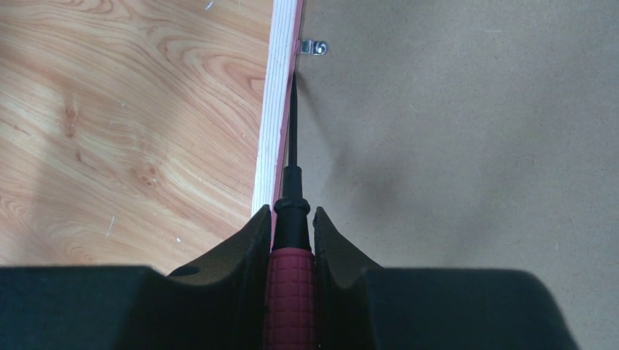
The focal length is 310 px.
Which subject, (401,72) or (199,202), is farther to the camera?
(199,202)

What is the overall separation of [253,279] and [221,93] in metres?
0.16

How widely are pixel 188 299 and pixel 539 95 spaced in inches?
7.06

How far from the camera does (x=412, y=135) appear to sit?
0.17 metres

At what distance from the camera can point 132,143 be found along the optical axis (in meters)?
0.25

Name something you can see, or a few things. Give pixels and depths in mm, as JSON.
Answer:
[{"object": "small shiny metal clip", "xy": [314, 47], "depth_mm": 183}, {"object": "screwdriver", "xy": [292, 292], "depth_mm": 101}]

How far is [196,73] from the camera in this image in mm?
219

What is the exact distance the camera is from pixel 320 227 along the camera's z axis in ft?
0.38

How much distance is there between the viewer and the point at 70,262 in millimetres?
294

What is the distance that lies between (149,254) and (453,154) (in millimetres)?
244

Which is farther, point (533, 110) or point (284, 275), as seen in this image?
point (533, 110)

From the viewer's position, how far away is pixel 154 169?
0.803 feet

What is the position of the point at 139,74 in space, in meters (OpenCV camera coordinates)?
(-0.125, -0.074, 0.234)

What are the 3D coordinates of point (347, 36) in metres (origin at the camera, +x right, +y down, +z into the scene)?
(0.023, -0.077, 0.177)

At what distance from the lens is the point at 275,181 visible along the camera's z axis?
202 mm

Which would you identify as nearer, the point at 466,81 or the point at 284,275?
the point at 284,275

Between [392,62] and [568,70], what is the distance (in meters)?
0.08

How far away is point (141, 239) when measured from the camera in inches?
10.30
